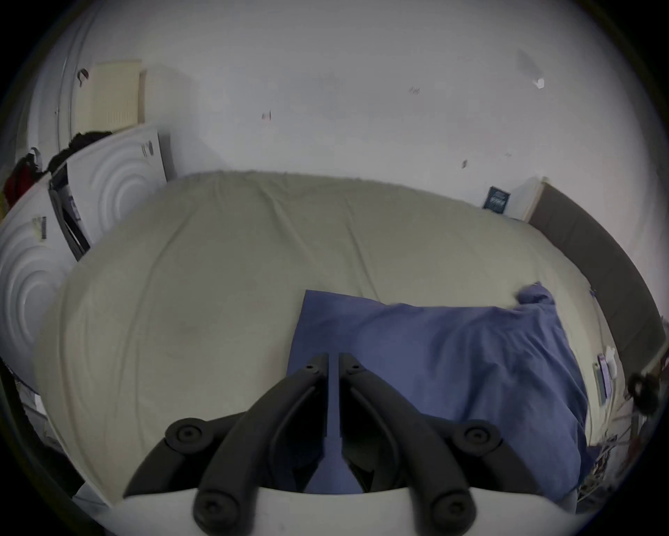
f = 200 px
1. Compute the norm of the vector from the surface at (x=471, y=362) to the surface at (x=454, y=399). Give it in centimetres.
6.4 cm
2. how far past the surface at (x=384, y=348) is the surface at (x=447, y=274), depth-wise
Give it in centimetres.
14.1 cm
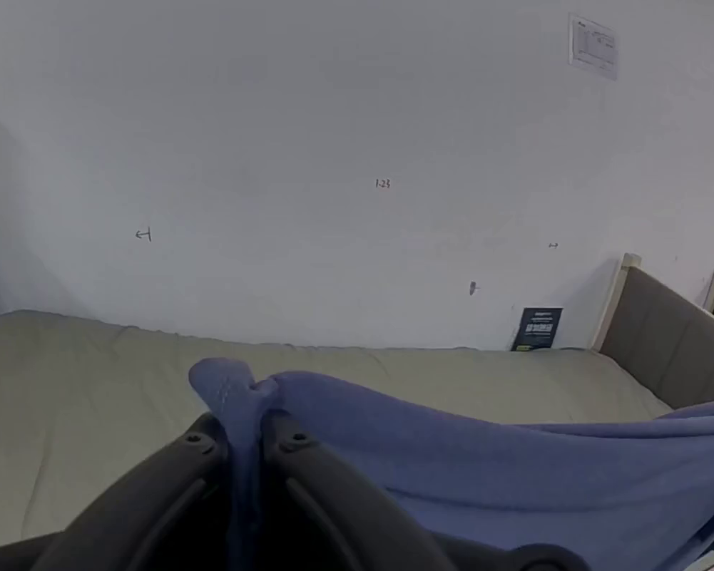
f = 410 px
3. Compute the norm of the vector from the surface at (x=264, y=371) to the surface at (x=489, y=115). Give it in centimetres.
92.0 cm
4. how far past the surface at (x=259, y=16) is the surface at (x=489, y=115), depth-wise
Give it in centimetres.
21.6 cm
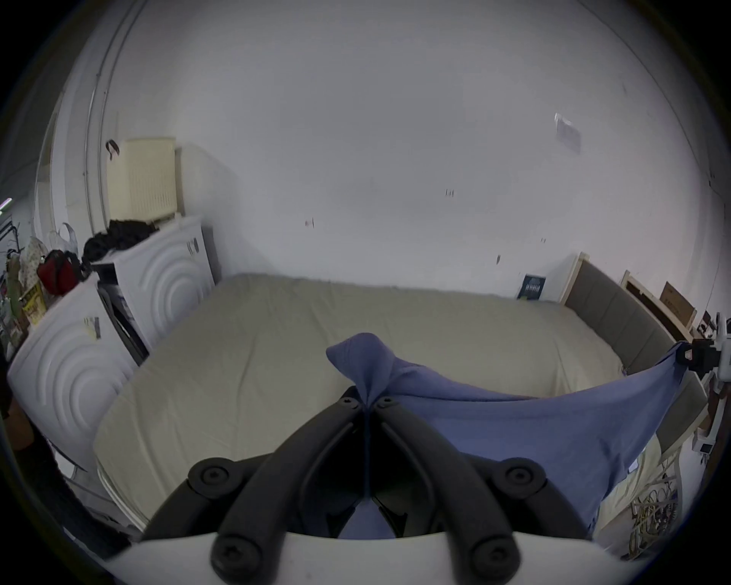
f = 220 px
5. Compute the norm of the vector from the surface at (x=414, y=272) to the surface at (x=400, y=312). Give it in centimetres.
31.6 cm
